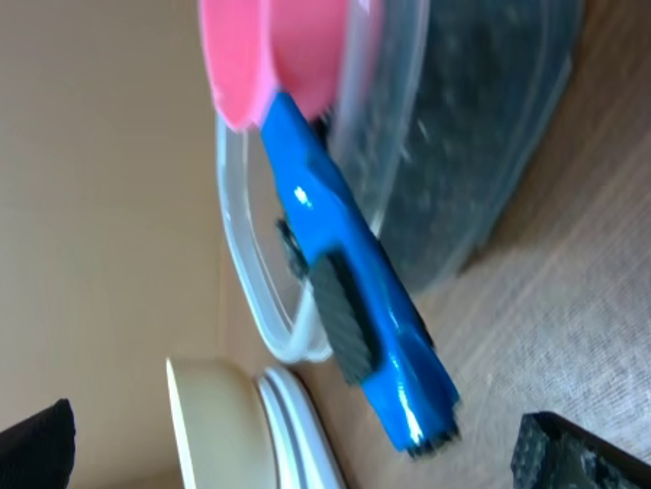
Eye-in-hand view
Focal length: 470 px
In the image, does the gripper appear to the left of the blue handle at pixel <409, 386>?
yes

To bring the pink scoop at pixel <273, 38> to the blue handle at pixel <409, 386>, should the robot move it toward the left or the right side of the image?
right

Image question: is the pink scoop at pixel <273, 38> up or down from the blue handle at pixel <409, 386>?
up

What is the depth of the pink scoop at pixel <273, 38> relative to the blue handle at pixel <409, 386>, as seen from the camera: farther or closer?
farther

